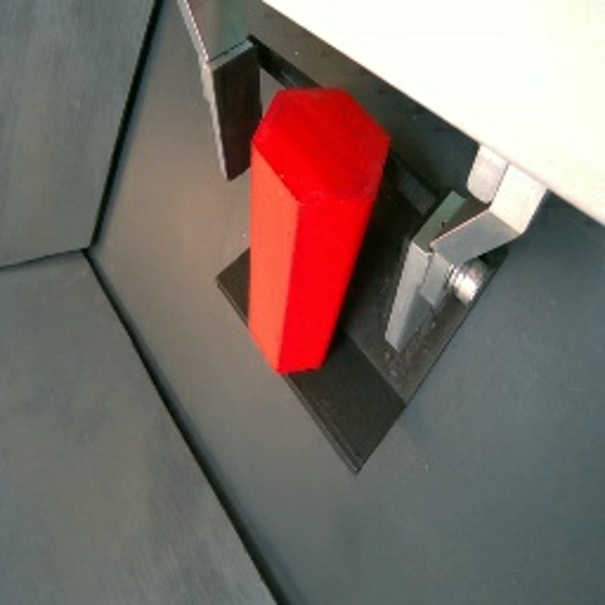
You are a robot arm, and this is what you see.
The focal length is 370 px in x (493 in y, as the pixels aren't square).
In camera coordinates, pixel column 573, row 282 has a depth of 16.2 cm.
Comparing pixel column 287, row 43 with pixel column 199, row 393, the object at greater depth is pixel column 199, row 393.
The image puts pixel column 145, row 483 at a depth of 28.8 cm.
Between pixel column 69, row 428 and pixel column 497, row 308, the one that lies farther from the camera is pixel column 69, row 428.
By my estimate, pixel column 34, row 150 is 32.6 cm from the camera.
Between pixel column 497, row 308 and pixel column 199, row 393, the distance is 22.1 cm.
